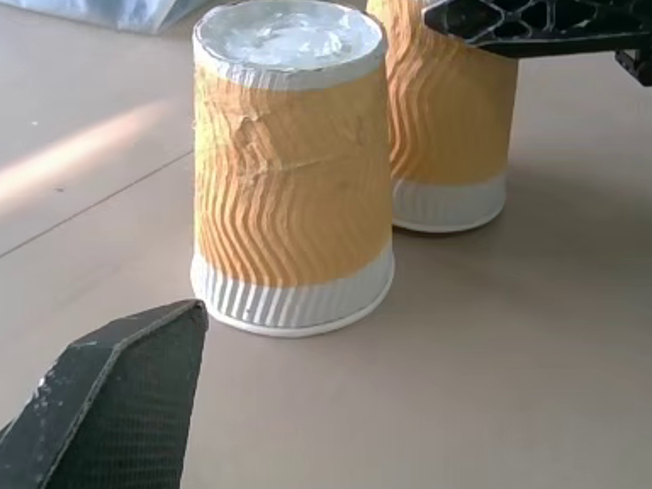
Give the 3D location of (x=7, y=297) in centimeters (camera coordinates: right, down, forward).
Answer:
(-10.8, 1.9, 23.3)

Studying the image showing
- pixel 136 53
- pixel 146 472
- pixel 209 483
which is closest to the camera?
pixel 146 472

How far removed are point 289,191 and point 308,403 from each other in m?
0.06

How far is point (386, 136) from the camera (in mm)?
214

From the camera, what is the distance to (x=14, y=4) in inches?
17.37

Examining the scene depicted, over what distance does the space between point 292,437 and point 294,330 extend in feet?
0.13

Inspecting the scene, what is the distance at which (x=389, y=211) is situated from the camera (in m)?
0.23

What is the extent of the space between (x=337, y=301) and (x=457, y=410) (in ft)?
0.17

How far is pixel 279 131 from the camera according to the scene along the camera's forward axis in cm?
18.9

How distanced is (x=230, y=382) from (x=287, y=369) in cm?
1.8

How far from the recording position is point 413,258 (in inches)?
9.83

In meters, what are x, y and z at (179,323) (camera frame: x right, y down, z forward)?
(-0.020, 0.011, 0.091)

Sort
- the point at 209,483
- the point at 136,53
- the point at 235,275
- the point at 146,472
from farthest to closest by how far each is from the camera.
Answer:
1. the point at 136,53
2. the point at 235,275
3. the point at 209,483
4. the point at 146,472

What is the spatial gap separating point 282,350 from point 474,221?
9.8cm

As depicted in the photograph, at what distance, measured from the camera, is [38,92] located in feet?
1.17

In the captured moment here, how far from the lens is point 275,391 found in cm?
20.0

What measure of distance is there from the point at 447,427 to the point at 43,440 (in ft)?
0.47

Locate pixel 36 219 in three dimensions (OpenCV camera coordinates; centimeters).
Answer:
(-11.3, -0.9, 27.0)

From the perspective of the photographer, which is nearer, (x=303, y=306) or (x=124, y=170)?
(x=303, y=306)

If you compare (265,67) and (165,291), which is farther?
(165,291)

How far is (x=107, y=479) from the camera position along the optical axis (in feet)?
0.23

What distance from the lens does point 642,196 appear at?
28.5 centimetres
